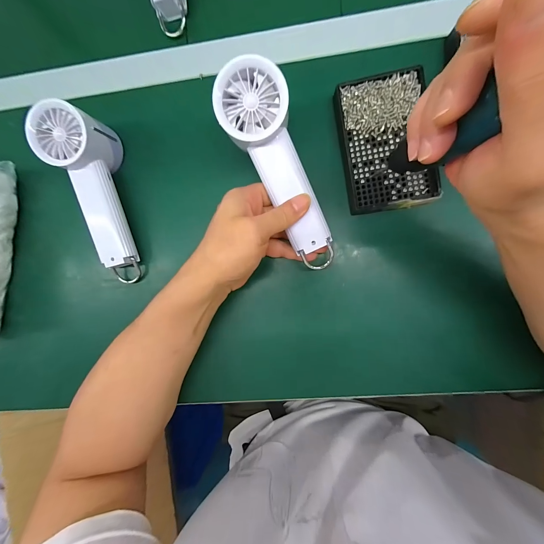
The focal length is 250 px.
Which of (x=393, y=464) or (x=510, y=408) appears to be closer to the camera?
(x=393, y=464)

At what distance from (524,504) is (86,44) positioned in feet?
4.26

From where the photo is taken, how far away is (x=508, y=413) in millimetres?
725

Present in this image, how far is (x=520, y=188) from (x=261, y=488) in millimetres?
337

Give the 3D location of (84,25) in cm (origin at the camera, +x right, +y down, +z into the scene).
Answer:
(-55.1, -72.5, 73.4)

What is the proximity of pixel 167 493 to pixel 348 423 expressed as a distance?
34.1 cm

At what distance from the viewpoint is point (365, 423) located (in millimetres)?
333

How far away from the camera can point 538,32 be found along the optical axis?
0.08m

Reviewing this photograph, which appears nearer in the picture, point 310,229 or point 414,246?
point 310,229

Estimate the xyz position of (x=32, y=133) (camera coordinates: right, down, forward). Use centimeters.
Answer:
(-24.2, -14.0, 25.2)

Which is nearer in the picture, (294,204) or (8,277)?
(294,204)

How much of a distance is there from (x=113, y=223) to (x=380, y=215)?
0.39 m

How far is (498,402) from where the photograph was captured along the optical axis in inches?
29.43

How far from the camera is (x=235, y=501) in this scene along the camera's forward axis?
0.26 meters

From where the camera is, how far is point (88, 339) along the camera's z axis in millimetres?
436

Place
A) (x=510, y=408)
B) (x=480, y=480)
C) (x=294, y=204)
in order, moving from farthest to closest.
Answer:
(x=510, y=408), (x=480, y=480), (x=294, y=204)

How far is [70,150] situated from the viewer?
0.26 metres

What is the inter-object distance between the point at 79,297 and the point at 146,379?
0.950 ft

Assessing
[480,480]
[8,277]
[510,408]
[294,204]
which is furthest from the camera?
[510,408]

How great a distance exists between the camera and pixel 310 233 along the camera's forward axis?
0.810 feet

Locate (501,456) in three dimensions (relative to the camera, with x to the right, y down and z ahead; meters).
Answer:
(0.665, 0.534, 0.722)

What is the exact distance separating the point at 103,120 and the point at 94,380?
0.29 meters

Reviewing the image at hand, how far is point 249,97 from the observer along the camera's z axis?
0.21 m
